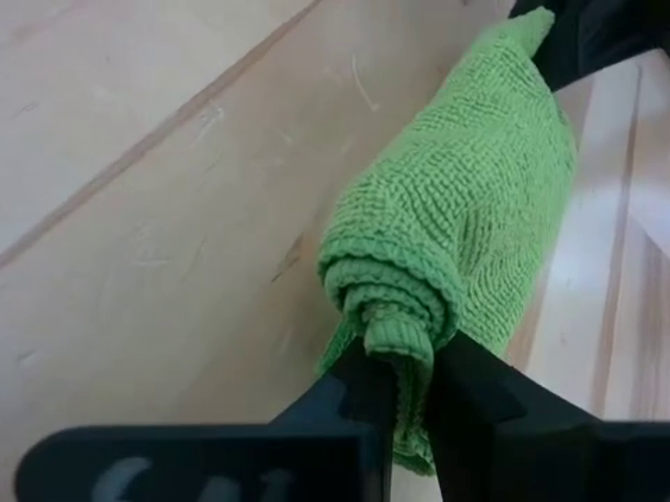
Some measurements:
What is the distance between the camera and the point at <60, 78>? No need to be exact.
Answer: ~11 cm
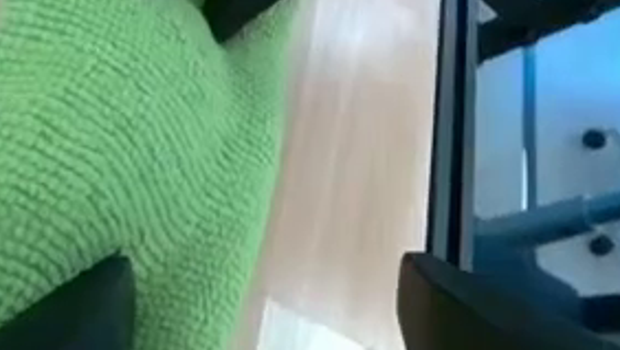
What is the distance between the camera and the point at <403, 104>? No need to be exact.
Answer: ~23 cm
